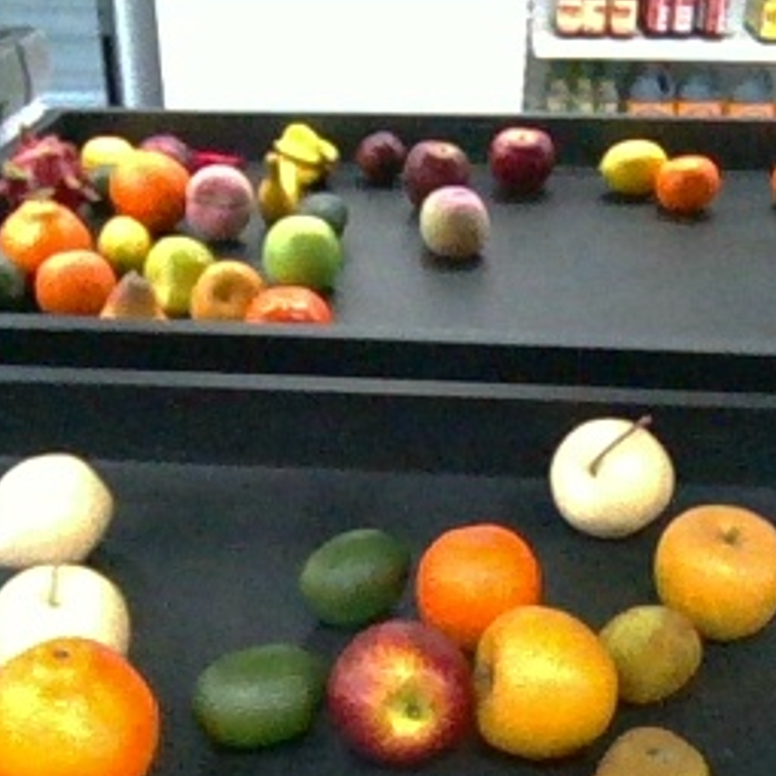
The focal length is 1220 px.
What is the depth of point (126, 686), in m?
0.642
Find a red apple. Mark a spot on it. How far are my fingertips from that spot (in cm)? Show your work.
Where the fingertips would meet: pixel (488, 767), depth ≈ 10.0 cm
Red apple: pixel (403, 677), depth ≈ 68.7 cm
Forward = object depth - fingertip depth = 68.7 - 10.0 = 58.7 cm
Right of the fingertips ≈ -0.2 cm
Down from the fingertips ≈ 8.0 cm
Distance = √(forward² + right² + down²) = √(58.7² + (-0.2)² + 8.0²) = 59.2 cm
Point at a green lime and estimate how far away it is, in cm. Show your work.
Pixel: (260, 695)
Edges: (193, 695), (321, 695)
Size in the image = 321 - 193 = 128 px
Actual size ≈ 7.4 cm
Depth = focal length × actual size / size in the image = 1220 × 7.4 / 128 = 70.5 cm
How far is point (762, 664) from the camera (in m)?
0.775
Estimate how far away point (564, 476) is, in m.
0.900
